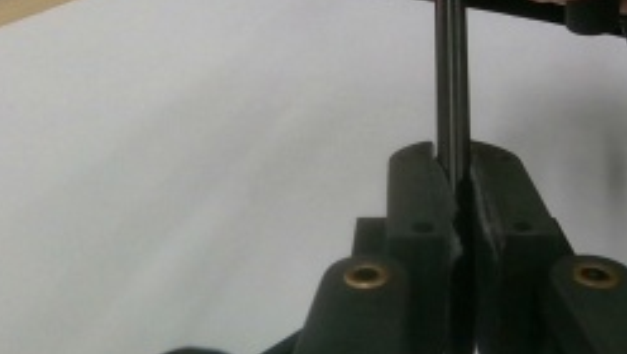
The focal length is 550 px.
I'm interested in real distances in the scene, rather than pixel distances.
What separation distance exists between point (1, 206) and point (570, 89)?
0.36m

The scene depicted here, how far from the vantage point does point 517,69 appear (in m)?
0.41

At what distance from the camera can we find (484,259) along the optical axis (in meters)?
0.08

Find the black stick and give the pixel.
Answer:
(448, 41)

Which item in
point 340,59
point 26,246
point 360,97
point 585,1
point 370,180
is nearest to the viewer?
point 585,1

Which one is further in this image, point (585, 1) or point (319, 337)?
point (585, 1)

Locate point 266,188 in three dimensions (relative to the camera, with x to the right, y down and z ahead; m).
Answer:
(-0.023, 0.006, 0.296)

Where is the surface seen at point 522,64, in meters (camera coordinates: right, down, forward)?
(0.167, -0.090, 0.417)

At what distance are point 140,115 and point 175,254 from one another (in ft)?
0.42

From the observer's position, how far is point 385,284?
68mm

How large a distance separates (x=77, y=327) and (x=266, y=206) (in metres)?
0.10

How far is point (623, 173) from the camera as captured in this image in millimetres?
304

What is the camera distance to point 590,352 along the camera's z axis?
0.06 metres

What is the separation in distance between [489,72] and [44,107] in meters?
0.30

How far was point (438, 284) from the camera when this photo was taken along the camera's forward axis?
0.246 ft

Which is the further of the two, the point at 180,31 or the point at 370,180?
the point at 180,31

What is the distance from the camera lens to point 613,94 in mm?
381

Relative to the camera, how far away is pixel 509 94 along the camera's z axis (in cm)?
37.7
